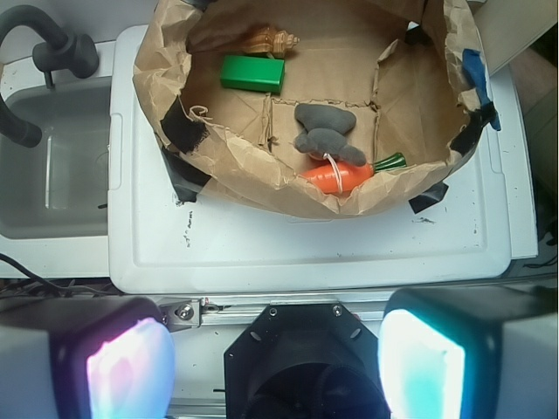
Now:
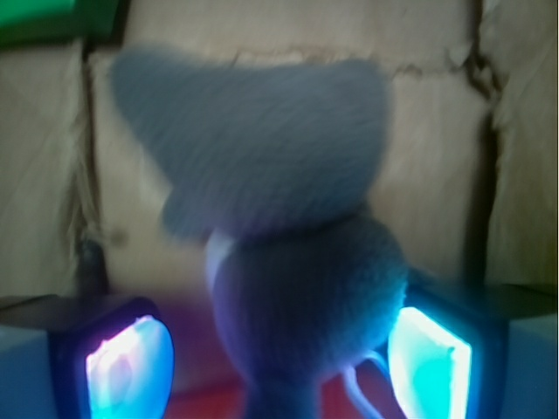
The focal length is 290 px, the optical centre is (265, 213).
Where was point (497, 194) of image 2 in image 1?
[379, 135]
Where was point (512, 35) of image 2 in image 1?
[384, 96]
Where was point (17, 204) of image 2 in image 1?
[245, 134]
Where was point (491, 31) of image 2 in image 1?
[377, 95]
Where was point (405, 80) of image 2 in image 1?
[354, 107]
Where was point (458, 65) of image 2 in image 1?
[368, 104]
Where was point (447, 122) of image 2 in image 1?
[365, 118]
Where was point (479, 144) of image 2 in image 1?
[374, 123]
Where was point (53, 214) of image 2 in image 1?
[257, 136]
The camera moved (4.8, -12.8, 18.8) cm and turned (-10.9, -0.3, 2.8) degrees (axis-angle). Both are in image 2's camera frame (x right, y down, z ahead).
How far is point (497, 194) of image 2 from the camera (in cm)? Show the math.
Match in image 1: (379, 135)
Lens distortion: too large to triangulate
Estimated depth ≈ 7.1 cm
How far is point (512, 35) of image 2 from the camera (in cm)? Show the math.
Match in image 1: (384, 96)
Lens distortion: too large to triangulate
Estimated depth ≈ 6.7 cm
